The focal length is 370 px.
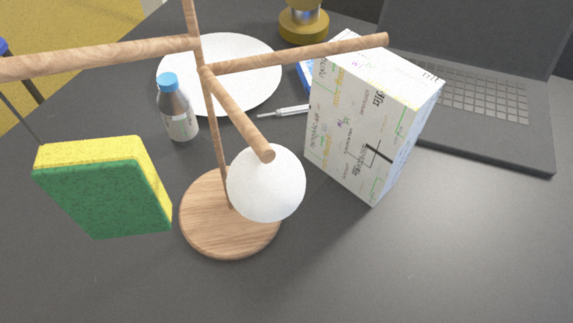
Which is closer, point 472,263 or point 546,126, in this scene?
point 472,263

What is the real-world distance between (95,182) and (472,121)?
2.010 feet

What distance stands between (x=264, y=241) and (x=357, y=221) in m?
0.143

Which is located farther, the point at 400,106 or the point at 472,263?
the point at 472,263

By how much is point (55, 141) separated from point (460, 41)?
770 mm

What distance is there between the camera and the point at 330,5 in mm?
1068

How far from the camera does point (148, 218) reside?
1.022 ft

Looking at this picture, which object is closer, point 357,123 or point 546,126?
point 357,123

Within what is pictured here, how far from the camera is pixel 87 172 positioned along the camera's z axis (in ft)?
0.817

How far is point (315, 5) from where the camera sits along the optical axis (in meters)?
0.708

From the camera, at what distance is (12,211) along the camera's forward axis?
541mm

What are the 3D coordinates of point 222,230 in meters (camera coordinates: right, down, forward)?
(-0.091, 0.097, 0.515)

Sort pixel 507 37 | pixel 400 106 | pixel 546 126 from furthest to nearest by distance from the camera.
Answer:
pixel 507 37, pixel 546 126, pixel 400 106

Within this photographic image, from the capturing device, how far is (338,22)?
0.832 meters

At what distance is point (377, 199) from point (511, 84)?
1.301 feet

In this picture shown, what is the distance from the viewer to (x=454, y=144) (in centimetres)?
61.6

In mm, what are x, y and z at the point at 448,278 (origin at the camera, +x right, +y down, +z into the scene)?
(220, 159, 497)

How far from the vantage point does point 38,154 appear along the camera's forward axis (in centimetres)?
25.3

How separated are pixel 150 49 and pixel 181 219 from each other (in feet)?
1.009

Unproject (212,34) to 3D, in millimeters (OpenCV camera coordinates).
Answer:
(-154, -263, 760)

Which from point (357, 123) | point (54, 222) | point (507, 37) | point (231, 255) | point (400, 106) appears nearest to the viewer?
point (400, 106)

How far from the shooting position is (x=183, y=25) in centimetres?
81.3

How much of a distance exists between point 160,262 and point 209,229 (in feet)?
0.258
